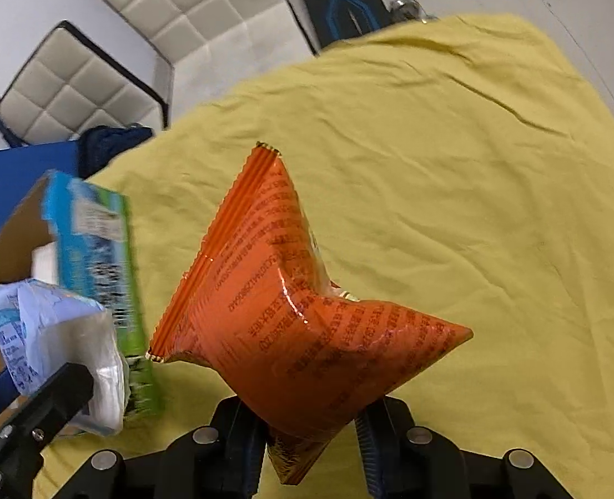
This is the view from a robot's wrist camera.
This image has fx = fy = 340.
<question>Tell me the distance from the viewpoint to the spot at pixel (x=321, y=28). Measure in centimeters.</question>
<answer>It's roughly 108.3 centimeters from the lens.</answer>
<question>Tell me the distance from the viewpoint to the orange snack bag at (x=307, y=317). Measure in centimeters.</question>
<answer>It's roughly 7.0 centimeters from the lens.</answer>
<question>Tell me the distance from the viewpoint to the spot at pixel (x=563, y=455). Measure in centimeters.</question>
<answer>It's roughly 16.4 centimeters from the lens.</answer>
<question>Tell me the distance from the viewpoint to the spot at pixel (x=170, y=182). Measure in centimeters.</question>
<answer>It's roughly 33.7 centimeters from the lens.</answer>
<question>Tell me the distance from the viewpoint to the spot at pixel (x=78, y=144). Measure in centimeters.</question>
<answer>It's roughly 82.1 centimeters from the lens.</answer>
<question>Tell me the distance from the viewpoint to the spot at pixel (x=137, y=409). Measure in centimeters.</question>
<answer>It's roughly 27.2 centimeters from the lens.</answer>
